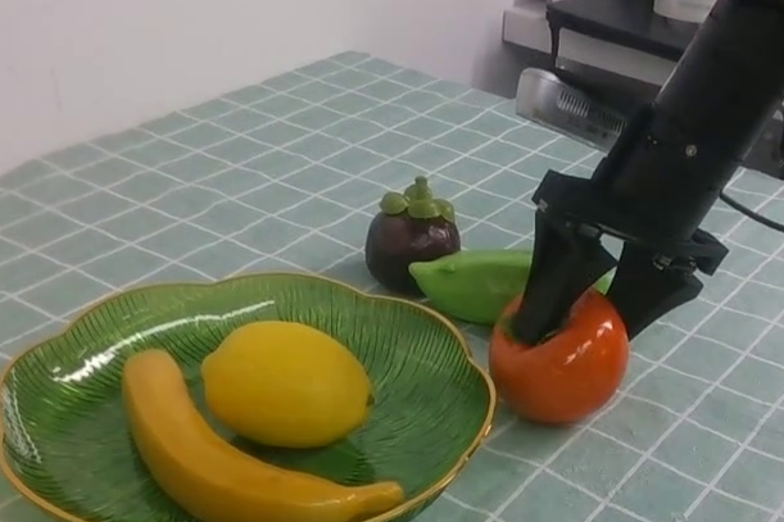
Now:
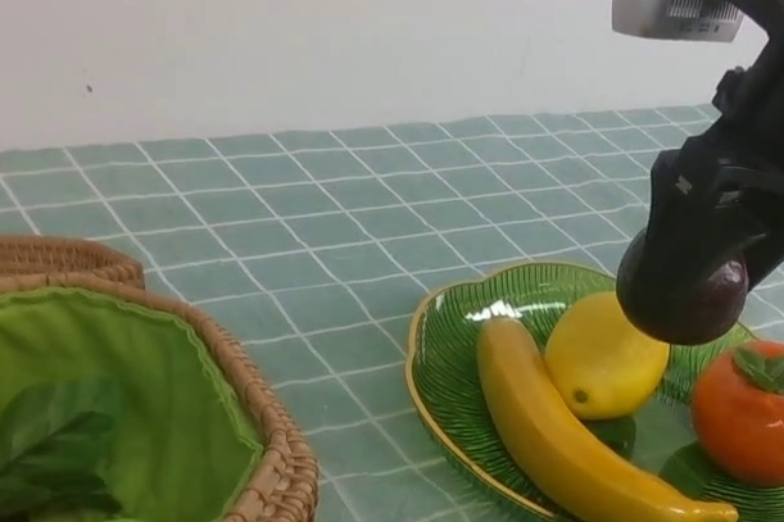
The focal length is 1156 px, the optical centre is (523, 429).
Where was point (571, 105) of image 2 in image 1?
[126, 122]
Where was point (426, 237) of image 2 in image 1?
[0, 305]
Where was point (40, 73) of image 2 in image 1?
out of view
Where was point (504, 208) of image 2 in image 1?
[82, 248]
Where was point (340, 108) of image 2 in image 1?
out of view
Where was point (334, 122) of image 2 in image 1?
out of view
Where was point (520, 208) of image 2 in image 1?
[99, 243]
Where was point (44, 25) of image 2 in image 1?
out of view
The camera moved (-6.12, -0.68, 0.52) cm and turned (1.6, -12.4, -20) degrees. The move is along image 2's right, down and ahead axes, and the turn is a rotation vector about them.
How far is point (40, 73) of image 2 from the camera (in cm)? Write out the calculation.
In image 1: out of view, so can't triangulate
Estimated depth ≈ 73.4 cm
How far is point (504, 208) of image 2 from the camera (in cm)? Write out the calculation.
In image 1: (82, 248)
Lens distortion: small
With the camera's turn undone = (82, 248) rotated by (-1.6, 12.4, 20) degrees = (424, 198)
Shift in x = 424 − 504 = -80 px
Pixels from centre = 424 − 523 = -99 px
Depth = (focal length × move right − pixels from centre × move ahead) / shift = (1156 × (-6.12) − (-99) × 0.52) / (-80) = (-7074.72 − (-51.48)) / (-80) = -7023.24 / (-80) = 87.8 cm
